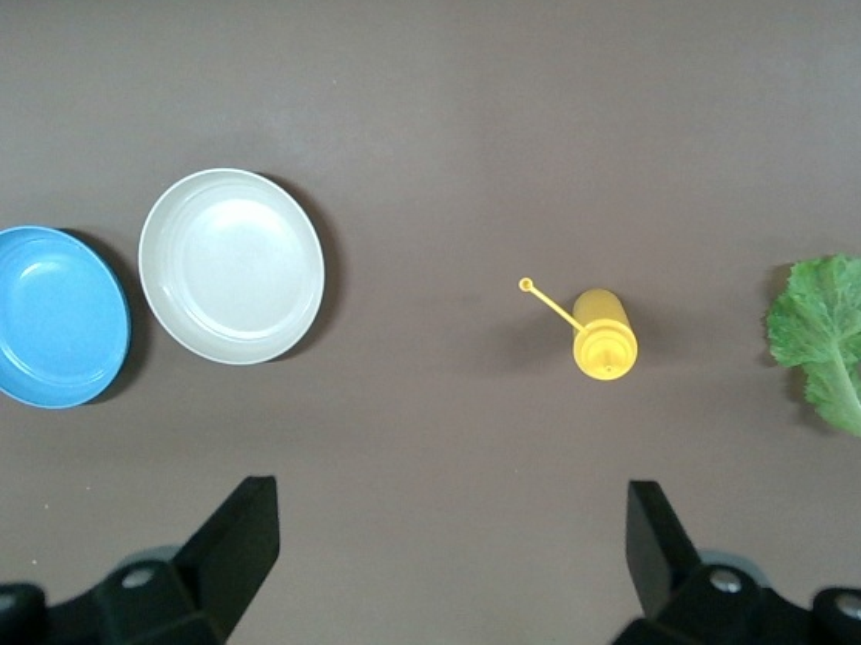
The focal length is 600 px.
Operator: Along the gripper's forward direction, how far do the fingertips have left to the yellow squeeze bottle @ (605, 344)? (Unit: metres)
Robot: Approx. 0.272 metres.
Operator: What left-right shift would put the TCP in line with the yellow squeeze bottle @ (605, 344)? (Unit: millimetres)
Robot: Should be 92 millimetres to the right.
